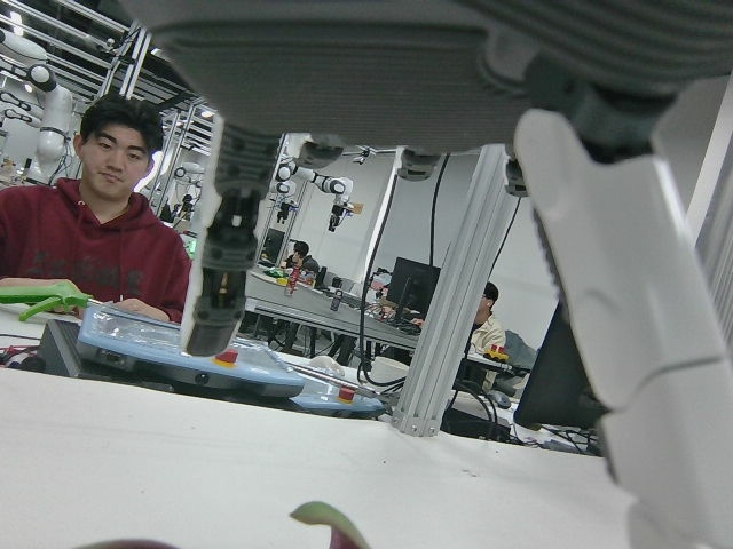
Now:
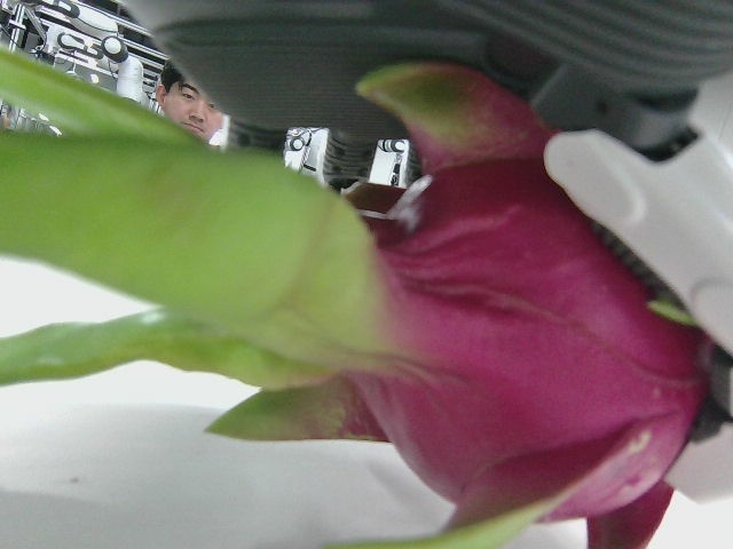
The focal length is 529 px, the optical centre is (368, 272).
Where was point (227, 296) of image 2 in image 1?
out of view
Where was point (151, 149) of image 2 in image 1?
out of view
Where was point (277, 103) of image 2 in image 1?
on the gripper
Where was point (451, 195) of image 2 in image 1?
out of view
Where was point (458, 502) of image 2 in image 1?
out of view
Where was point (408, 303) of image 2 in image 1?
out of view
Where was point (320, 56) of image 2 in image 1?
moved
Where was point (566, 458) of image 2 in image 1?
out of view
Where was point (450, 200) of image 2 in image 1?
out of view
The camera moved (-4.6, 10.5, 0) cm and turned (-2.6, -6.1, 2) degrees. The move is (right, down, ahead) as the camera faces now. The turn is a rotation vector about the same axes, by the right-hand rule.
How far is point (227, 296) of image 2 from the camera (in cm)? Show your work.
In image 1: out of view, so can't triangulate
Depth: about 8.4 cm
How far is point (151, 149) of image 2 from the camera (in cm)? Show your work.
In image 1: out of view, so can't triangulate
Depth: about 8.4 cm
